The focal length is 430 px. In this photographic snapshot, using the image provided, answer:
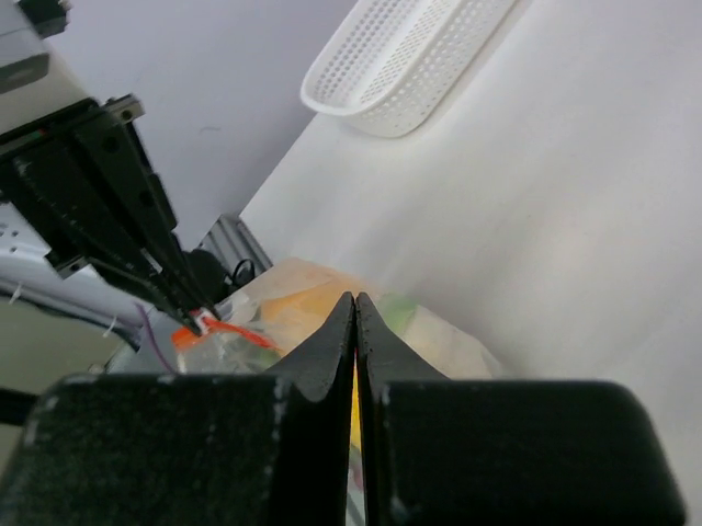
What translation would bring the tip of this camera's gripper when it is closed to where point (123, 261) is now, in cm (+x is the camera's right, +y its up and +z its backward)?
(-12.8, 2.0, -8.8)

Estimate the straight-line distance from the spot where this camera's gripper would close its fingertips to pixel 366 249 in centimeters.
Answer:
37.8

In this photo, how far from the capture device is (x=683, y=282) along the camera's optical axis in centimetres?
29.4

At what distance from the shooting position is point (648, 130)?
1.167ft

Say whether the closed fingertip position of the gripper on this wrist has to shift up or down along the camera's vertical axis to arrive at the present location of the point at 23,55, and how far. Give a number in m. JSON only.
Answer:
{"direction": "up", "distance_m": 0.106}

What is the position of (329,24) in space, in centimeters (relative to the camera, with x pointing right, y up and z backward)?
(-4.8, 43.7, -76.9)

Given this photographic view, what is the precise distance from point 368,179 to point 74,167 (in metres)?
0.408

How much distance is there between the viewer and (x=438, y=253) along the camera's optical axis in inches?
17.67

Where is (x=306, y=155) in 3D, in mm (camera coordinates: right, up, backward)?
(-84, 189, -729)

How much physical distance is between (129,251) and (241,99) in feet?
1.982

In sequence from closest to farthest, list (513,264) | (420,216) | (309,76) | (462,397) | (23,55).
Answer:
(462,397) < (23,55) < (513,264) < (420,216) < (309,76)

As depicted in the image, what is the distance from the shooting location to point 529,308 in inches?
14.12

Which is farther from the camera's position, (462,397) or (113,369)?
(113,369)

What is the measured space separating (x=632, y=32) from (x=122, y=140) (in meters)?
0.461

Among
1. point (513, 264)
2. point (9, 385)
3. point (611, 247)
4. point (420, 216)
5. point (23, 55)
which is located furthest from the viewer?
point (9, 385)

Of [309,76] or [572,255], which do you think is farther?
[309,76]

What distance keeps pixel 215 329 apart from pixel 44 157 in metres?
0.125

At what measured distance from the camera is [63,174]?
21.3 cm

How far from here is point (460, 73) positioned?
1.796ft

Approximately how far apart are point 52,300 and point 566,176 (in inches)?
31.34

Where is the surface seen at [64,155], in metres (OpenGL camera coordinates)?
(-0.145, 0.055, -0.211)

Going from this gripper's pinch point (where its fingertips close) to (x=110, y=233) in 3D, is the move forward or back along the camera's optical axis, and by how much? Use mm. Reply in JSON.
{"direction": "forward", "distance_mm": 83}

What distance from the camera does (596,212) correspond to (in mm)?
356

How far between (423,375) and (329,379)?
0.060 ft

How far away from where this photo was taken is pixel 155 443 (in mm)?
32

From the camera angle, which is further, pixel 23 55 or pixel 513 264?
pixel 513 264

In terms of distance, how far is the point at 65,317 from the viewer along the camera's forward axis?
2.445 feet
